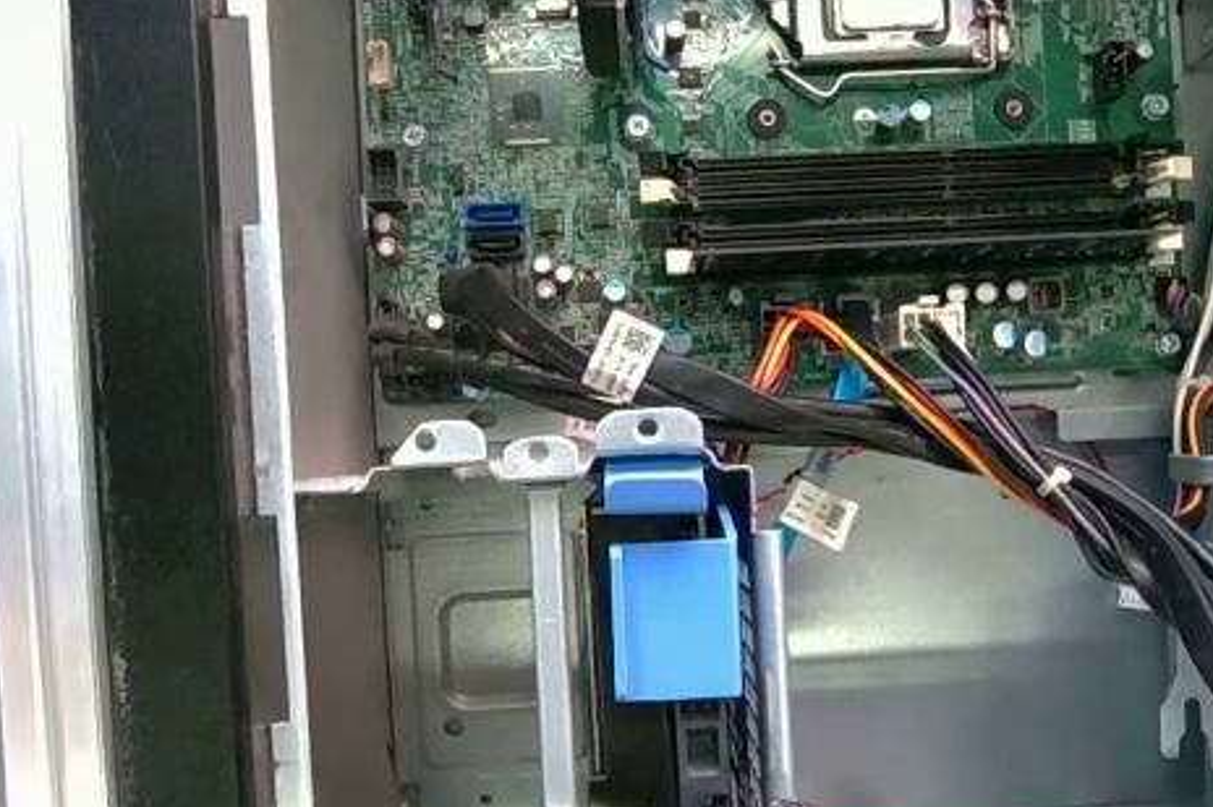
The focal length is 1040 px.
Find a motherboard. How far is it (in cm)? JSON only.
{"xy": [704, 79], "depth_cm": 31.0}
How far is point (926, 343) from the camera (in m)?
0.281
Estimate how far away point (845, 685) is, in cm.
33.3
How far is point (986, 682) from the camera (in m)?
0.334
